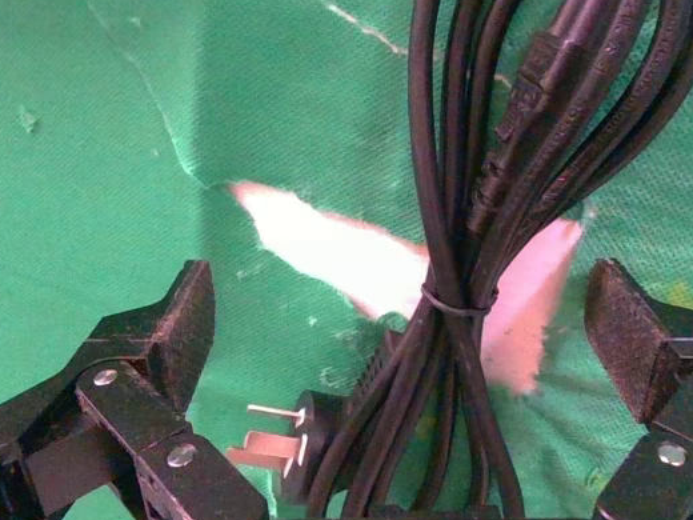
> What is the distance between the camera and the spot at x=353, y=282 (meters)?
approx. 0.150 meters
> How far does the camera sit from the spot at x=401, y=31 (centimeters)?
approx. 12.2 centimeters
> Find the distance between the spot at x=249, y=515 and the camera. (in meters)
approx. 0.078 meters
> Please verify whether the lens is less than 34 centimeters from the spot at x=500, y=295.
yes
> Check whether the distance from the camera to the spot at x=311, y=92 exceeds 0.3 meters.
no
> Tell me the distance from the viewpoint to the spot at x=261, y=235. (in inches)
approx. 6.0 inches
